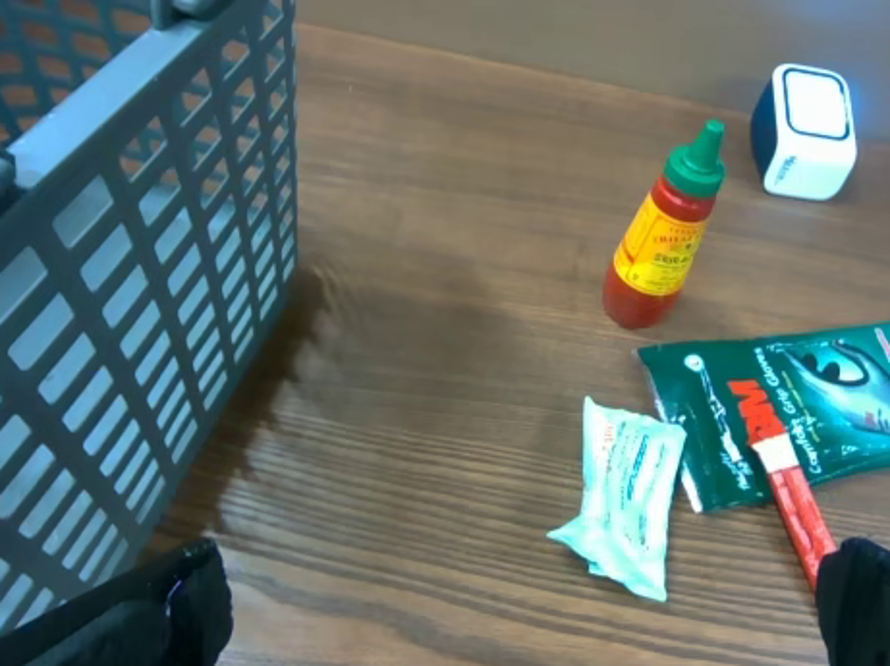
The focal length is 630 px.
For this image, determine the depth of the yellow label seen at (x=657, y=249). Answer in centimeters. Roughly 46.2 cm
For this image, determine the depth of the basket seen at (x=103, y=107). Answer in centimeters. Roughly 18.8 cm
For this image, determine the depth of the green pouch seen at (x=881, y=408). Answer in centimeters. Roughly 50.6 cm
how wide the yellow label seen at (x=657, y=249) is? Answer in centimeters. Roughly 5.2 cm
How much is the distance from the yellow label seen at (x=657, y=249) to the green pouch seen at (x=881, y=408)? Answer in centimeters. Roughly 23.1 cm
